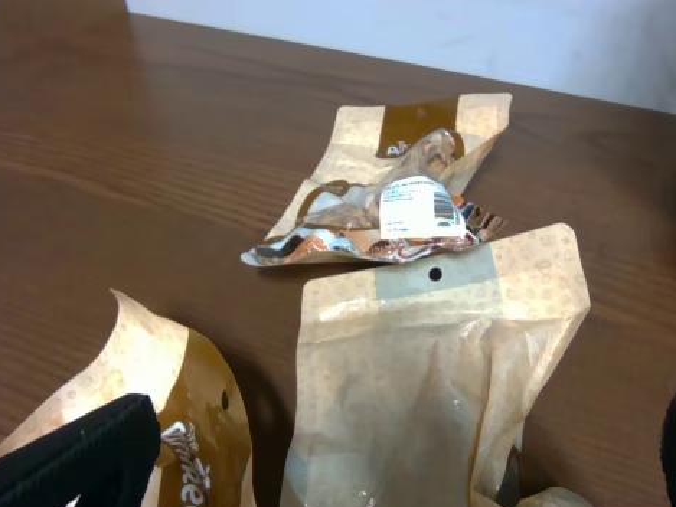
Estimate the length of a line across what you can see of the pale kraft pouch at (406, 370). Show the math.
Physical size ≈ 12.2 cm
Edges: (297, 370), (552, 370)
Size in pixels = 552 - 297 = 255 px
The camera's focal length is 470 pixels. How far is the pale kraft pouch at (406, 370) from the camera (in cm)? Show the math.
Distance = focal length * physical size / size in pixels = 470 * 12.2 / 255 = 22.5 cm
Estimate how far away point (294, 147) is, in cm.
40.9
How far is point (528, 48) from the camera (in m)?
0.524
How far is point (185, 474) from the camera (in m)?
0.173
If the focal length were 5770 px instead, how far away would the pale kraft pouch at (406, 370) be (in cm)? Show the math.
Distance = focal length * physical size / size in pixels = 5770 * 12.2 / 255 = 276.1 cm
